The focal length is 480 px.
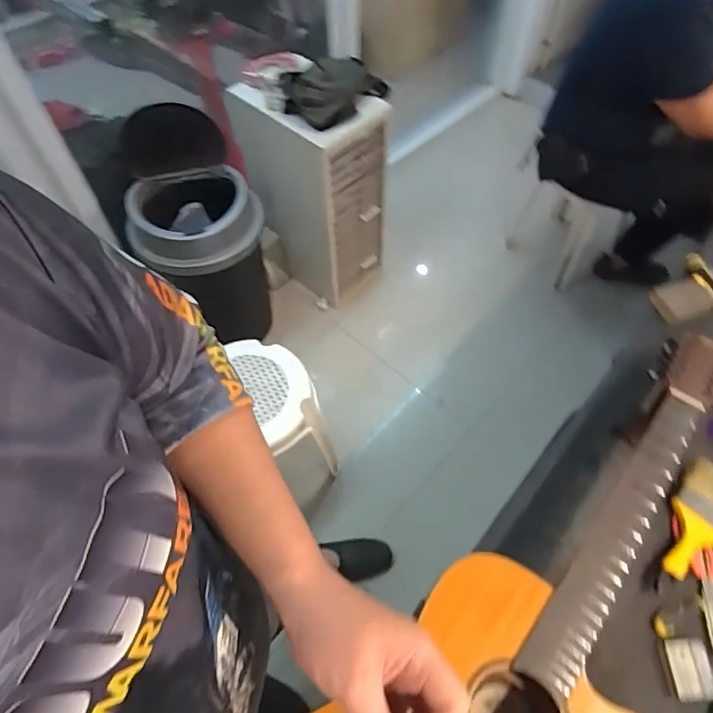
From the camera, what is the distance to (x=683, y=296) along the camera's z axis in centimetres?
94.1

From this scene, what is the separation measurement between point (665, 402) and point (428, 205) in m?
1.68

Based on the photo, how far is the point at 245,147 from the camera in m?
1.53

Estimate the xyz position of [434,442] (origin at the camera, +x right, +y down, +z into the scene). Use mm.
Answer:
(277, 302, 1683)

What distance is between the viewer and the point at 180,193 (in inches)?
59.15

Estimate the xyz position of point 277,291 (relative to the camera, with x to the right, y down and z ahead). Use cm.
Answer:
(-31.7, -26.1, 198.0)

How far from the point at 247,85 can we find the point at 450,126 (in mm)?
1291

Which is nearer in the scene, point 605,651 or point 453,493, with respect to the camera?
point 605,651

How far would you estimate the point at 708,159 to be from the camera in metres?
1.40

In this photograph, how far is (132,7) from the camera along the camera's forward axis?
1446 millimetres

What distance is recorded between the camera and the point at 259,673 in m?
0.40

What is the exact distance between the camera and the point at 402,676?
0.33 meters

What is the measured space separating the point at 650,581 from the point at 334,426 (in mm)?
1235

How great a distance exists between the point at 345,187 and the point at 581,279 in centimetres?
111.7

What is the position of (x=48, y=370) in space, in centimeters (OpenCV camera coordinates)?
(-13.0, 0.6, 21.1)

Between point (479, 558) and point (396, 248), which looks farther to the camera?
point (396, 248)

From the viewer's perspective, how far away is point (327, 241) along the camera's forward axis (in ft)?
5.55

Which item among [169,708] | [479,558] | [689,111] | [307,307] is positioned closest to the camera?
[169,708]

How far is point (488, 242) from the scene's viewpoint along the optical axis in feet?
7.05

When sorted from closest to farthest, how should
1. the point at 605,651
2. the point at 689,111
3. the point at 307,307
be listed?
the point at 605,651, the point at 689,111, the point at 307,307

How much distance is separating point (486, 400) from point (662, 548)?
100.1 centimetres

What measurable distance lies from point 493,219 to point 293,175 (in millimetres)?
979

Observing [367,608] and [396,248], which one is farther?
[396,248]
